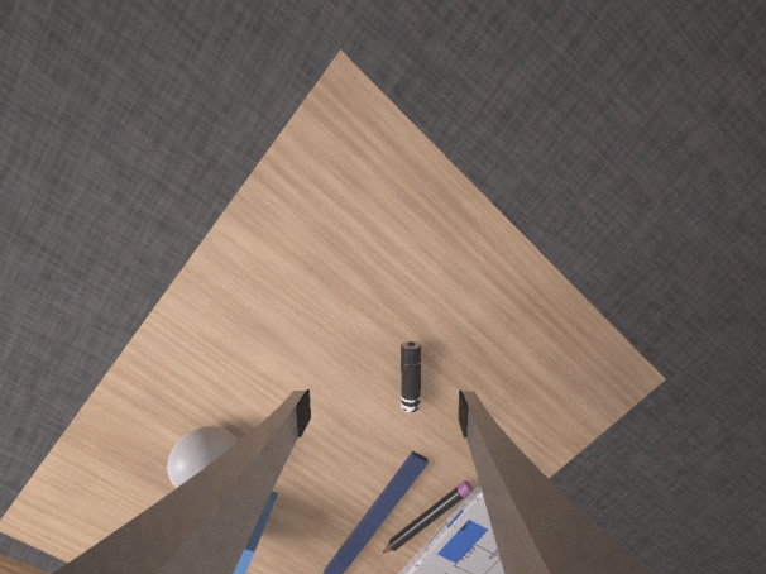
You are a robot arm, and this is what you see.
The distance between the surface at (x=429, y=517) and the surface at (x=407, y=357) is 151 mm.
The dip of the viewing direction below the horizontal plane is 77 deg.
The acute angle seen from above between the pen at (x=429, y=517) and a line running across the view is 45 deg.
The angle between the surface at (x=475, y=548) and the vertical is 90 deg.
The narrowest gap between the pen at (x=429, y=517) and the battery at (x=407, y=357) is 84 mm.
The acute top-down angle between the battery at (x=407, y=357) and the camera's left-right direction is 89 deg.
